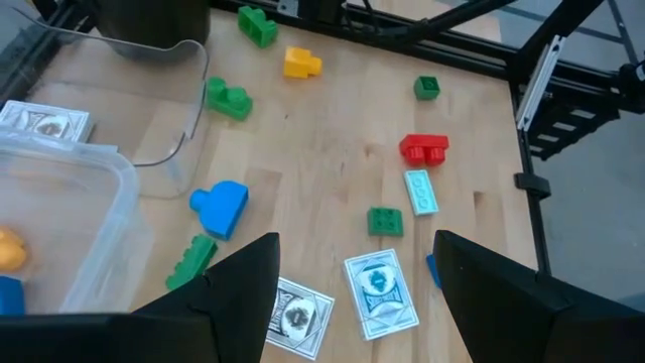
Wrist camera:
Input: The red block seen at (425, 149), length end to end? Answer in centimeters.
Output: 7 cm
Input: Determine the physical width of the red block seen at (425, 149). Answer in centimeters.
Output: 5 cm
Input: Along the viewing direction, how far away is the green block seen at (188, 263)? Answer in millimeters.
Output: 340 mm
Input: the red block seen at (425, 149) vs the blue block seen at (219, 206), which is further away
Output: The red block
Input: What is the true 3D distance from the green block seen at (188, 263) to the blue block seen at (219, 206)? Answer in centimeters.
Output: 7 cm
